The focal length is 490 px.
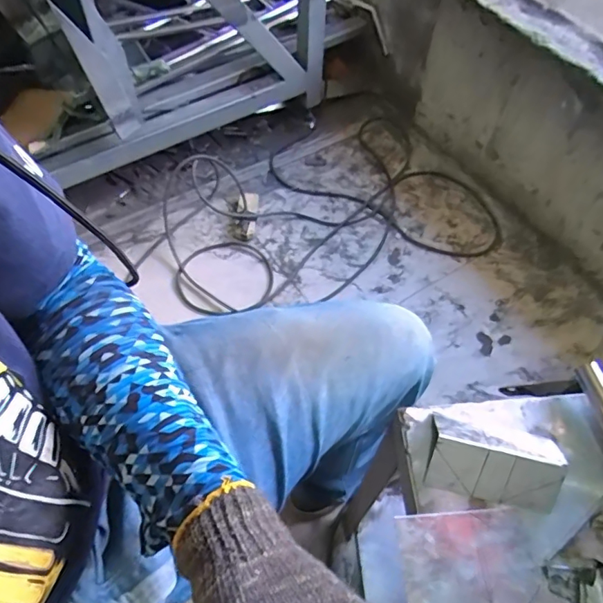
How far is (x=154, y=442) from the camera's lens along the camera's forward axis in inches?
10.87

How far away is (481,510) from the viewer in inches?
14.53

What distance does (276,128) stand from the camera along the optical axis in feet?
4.55

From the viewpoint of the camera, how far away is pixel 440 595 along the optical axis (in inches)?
13.03

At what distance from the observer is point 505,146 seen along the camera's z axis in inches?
48.72

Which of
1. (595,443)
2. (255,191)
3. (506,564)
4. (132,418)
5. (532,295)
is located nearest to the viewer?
(132,418)

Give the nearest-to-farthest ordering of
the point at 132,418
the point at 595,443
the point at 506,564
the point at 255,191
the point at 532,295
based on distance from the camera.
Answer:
the point at 132,418, the point at 506,564, the point at 595,443, the point at 532,295, the point at 255,191

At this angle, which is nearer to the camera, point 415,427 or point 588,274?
point 415,427

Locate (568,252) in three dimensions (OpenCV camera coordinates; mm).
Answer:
(629, -113, 1156)

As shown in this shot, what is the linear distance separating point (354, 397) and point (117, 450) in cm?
22.7

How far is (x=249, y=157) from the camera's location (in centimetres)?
132.4

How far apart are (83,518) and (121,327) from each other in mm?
128

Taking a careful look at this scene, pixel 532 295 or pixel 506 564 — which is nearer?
pixel 506 564

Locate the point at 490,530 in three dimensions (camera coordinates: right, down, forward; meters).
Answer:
(0.146, 0.178, 0.360)

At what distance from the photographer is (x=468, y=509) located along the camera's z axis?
0.37 m

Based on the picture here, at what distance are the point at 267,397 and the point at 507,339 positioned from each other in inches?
30.84

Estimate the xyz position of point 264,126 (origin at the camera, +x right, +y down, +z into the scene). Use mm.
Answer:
(-101, -471, 1388)

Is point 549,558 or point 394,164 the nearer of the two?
point 549,558

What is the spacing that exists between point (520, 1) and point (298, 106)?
1.808 feet

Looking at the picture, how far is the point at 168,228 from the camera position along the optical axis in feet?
3.94

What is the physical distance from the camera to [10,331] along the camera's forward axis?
0.29m

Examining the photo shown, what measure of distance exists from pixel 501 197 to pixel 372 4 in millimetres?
567

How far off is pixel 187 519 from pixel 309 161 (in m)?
1.18
